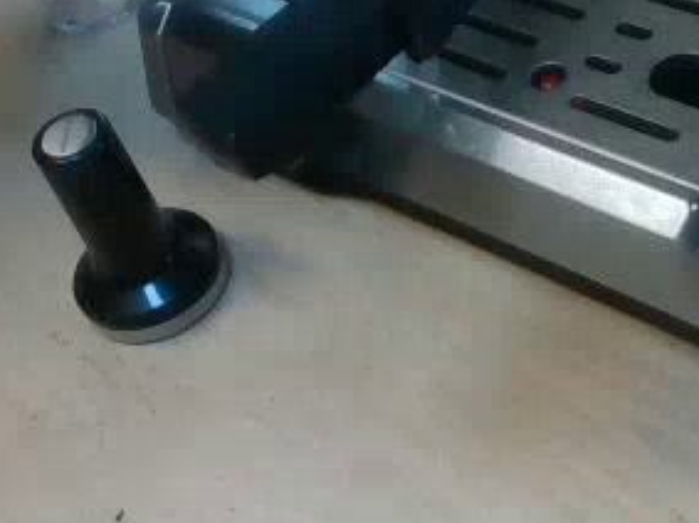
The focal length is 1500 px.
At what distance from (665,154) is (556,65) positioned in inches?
2.11

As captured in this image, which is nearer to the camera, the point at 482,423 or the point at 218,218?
the point at 482,423

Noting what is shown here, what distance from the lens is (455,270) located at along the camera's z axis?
47.6cm

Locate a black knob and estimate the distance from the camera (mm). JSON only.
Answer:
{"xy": [124, 260], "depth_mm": 484}

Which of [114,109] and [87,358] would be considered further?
[114,109]

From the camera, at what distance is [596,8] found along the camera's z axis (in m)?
0.454

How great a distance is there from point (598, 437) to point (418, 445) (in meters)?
0.053

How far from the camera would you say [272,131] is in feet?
1.007

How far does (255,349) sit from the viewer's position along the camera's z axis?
1.566 ft

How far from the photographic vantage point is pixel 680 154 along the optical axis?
1.324 ft

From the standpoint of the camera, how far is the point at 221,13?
502mm

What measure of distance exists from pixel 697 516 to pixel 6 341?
0.240 metres

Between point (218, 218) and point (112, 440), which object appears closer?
point (112, 440)

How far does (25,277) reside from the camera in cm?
52.9

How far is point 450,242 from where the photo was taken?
48.4 cm

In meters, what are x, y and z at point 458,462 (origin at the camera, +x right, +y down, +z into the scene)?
(0.031, 0.057, 0.427)

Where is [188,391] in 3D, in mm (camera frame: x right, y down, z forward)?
(-50, 41, 474)

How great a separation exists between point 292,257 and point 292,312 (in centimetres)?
2.4
